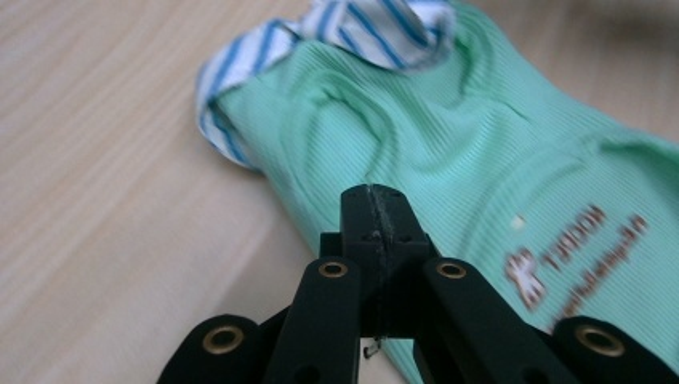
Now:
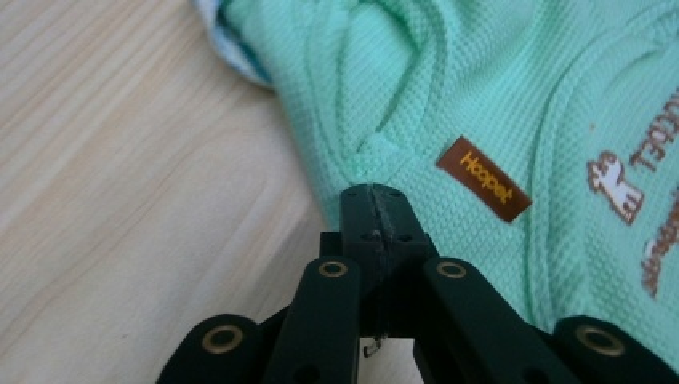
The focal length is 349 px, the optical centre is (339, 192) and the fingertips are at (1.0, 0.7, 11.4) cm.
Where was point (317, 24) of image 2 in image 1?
[292, 112]
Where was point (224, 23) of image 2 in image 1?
[215, 108]
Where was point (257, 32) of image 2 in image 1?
[241, 115]
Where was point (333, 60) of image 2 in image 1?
[304, 136]
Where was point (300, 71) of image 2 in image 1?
[281, 142]
